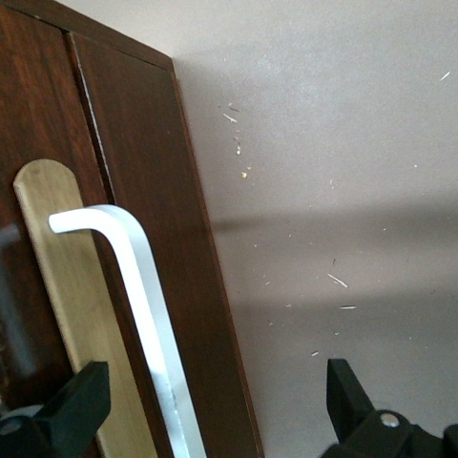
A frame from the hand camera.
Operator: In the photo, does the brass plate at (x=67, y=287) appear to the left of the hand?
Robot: Yep.
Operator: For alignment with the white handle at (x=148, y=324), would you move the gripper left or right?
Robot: Left.
